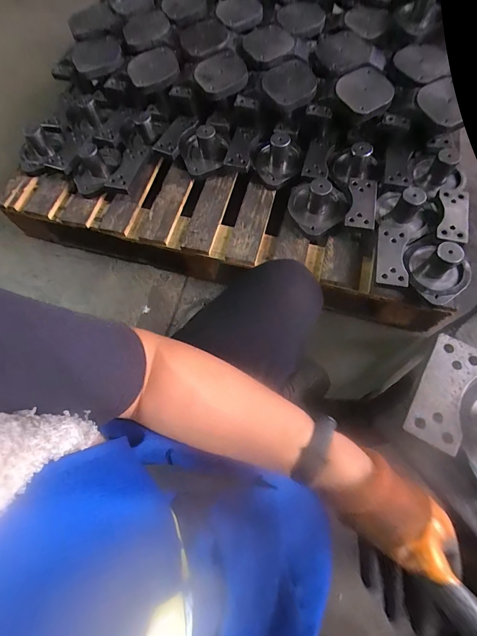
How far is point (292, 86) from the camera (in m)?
0.794
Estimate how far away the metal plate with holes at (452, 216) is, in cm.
71.6
